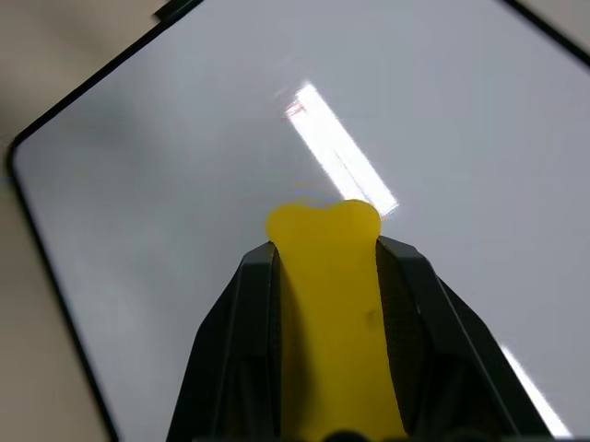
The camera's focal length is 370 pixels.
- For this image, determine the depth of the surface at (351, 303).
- 9.1 centimeters.
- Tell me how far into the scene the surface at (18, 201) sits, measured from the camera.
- 14.7 centimeters.
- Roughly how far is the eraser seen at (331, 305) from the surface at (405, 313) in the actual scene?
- 2.3 centimeters.
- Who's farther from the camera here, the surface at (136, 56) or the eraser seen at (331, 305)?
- The surface at (136, 56).
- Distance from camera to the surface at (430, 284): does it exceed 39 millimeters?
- Yes.
